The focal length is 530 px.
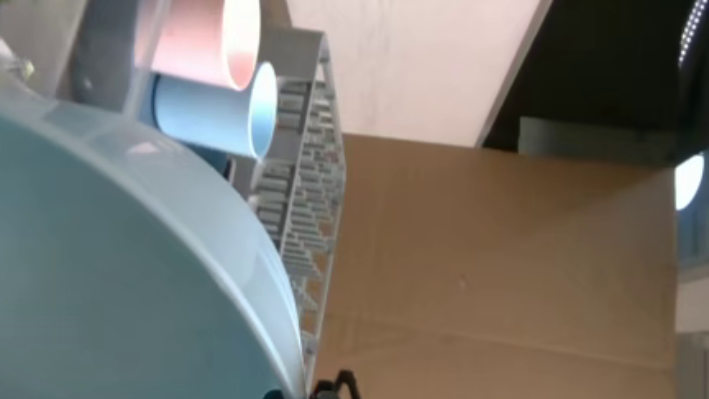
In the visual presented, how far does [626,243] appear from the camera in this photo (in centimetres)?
115.7

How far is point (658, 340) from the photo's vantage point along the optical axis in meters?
1.104

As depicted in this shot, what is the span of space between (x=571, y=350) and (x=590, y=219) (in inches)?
10.88

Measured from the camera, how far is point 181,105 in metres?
0.401

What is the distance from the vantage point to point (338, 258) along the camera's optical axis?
1169mm

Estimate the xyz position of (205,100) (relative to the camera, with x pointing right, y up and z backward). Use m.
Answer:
(-0.112, 0.074, -0.395)

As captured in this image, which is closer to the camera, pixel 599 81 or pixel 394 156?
pixel 599 81

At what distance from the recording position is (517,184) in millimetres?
1202

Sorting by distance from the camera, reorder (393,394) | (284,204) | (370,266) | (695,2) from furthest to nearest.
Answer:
1. (370,266)
2. (393,394)
3. (695,2)
4. (284,204)

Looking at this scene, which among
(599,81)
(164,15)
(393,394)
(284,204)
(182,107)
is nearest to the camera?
(164,15)

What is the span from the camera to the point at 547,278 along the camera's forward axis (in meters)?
1.144

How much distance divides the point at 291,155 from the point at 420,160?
705mm

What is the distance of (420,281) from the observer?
1.150 meters

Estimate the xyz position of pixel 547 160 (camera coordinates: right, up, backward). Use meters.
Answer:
(0.413, 0.083, -1.213)

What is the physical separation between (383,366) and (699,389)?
1.832m

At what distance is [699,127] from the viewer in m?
1.137

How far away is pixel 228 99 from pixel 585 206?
98.3cm

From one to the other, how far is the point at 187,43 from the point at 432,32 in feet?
1.925

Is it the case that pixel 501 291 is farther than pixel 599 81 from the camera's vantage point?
Yes

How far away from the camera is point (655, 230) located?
3.811 ft

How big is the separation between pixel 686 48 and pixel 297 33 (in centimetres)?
65.9

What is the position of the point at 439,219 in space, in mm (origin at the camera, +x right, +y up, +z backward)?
(180, -44, -1188)

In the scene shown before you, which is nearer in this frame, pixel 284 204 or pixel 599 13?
pixel 284 204
